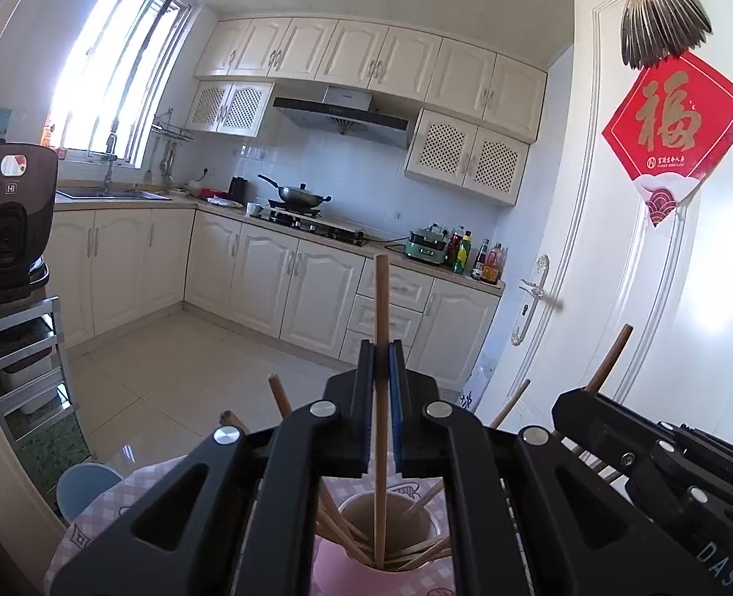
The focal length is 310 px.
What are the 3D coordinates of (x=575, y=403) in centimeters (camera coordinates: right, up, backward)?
(7.6, -4.1, -9.0)

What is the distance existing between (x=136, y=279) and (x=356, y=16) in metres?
2.169

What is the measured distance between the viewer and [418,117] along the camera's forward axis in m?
1.694

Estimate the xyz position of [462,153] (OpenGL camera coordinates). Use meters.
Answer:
(0.595, 0.894, -1.725)

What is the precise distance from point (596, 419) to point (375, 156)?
223.7 centimetres

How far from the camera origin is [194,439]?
1.012 m

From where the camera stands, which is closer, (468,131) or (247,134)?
(468,131)

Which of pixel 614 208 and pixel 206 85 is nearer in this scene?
pixel 614 208

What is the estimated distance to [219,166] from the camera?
2227 mm

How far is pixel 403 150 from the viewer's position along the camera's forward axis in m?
2.019

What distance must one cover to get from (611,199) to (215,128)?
7.998 ft

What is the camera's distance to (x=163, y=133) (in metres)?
1.715

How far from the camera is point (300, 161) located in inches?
83.84

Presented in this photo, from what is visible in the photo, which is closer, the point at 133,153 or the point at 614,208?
the point at 614,208

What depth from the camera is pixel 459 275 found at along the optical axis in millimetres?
1740

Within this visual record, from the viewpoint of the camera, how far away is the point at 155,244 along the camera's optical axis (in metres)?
1.498

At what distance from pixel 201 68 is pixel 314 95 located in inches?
40.50

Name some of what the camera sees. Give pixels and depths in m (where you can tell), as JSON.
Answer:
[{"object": "white door", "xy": [654, 288]}, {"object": "upright chopstick", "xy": [381, 302], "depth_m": 0.137}, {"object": "blue stool", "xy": [85, 487]}, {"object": "pink checked tablecloth", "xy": [102, 508]}, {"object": "metal rack", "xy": [25, 350]}, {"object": "pink cup", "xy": [373, 583]}]
